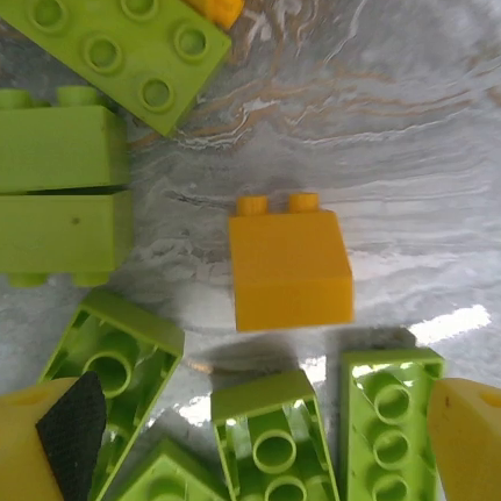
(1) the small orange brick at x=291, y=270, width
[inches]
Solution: 1.2 inches
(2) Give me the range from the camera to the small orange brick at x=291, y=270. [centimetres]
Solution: 12.0 centimetres
